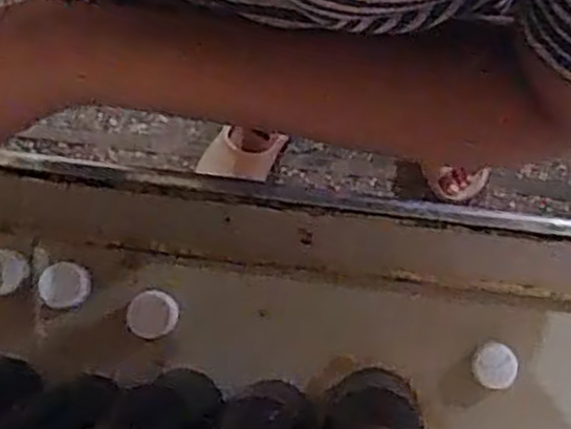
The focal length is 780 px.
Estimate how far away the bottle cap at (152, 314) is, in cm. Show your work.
Endpoints: (125, 314), (179, 314)
Real size ≈ 3.8 cm
Size in the image = 179 - 125 = 54 px
Distance from the camera = focal length * real size / size in the image = 780 * 3.8 / 54 = 54.9 cm
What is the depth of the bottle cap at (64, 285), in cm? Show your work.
Endpoints: (36, 284), (91, 284)
Real size ≈ 3.9 cm
Size in the image = 91 - 36 = 55 px
Distance from the camera = focal length * real size / size in the image = 780 * 3.9 / 55 = 55.3 cm
